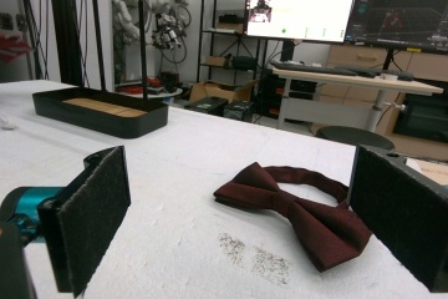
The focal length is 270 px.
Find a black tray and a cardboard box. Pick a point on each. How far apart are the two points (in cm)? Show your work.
Black tray: pixel (123, 127), depth ≈ 34.9 cm
Cardboard box: pixel (205, 90), depth ≈ 273.1 cm
Gap across the image ≈ 56.7 cm
Depth gap = 273.1 - 34.9 = 238.2 cm
Straight-line distance = √(gap across the image² + depth gap²) = √(56.7² + 238.2²) = 244.9 cm
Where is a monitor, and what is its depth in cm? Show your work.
Position in the image: (306, 20)
Edges: (245, 21), (347, 21)
Apparent size = 347 - 245 = 102 px
Actual size ≈ 58.3 cm
Depth = focal length · actual size / apparent size = 270 · 58.3 / 102 = 154.3 cm
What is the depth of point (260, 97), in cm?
285.0
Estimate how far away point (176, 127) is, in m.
0.41
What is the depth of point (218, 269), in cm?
16.7
